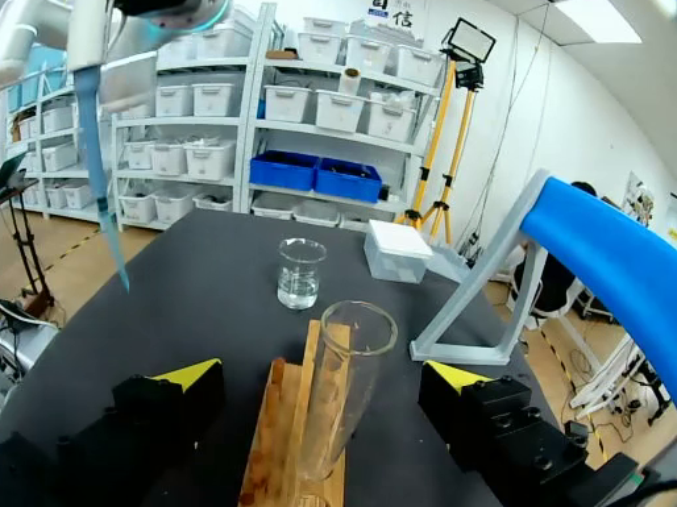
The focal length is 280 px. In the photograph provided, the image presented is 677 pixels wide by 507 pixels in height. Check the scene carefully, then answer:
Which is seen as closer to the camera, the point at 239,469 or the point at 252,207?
the point at 239,469

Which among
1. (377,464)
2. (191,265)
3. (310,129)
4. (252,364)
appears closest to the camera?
(377,464)

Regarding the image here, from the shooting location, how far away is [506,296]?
7.140 ft

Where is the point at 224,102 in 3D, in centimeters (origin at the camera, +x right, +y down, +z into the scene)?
(-73.1, -100.8, 152.4)

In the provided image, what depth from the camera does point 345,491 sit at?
0.172 metres

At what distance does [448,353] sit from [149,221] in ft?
7.505

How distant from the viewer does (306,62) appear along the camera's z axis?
1394 mm

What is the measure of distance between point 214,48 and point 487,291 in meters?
2.851

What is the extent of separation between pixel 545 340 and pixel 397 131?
191.4 centimetres

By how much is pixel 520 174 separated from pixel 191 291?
283.8 cm

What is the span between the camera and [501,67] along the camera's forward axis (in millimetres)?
1751

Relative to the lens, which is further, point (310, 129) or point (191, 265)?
point (310, 129)

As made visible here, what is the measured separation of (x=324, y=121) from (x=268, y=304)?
1444 millimetres

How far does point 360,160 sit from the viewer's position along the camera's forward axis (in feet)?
7.294

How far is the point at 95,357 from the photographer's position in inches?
8.53

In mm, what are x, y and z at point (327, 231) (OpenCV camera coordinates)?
(-26, -53, 658)

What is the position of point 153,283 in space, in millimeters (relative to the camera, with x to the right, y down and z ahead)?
(-287, 44, 362)

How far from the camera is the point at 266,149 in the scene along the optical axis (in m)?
2.152

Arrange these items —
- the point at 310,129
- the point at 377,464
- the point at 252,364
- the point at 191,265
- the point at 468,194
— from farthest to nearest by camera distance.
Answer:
the point at 468,194
the point at 310,129
the point at 191,265
the point at 252,364
the point at 377,464

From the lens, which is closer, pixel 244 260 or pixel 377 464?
pixel 377 464

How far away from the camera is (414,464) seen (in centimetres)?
20.3

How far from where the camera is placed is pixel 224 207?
1.822m

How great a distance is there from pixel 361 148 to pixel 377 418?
2196 mm
